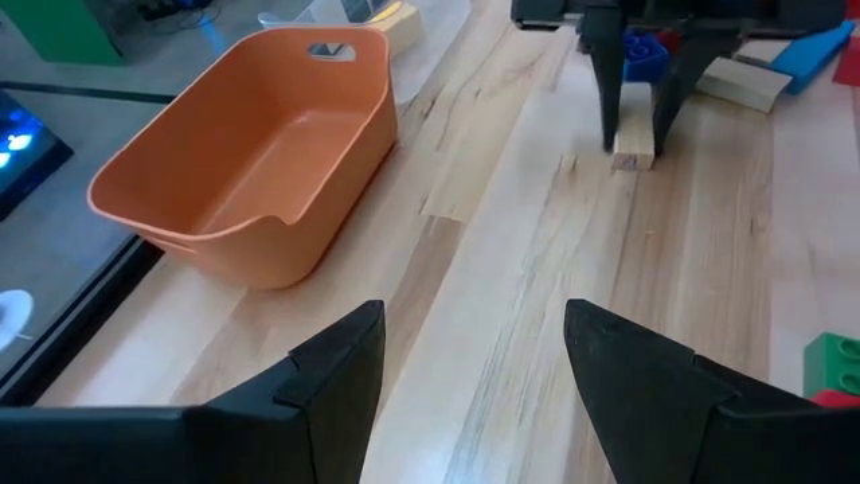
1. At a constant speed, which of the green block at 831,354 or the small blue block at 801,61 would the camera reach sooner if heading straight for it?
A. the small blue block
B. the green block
B
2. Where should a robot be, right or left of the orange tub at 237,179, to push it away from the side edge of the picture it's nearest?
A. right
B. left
B
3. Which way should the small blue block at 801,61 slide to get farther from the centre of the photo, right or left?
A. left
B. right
B
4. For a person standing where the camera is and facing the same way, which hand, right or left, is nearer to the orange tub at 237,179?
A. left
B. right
A
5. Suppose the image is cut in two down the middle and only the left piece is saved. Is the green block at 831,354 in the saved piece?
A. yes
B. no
B
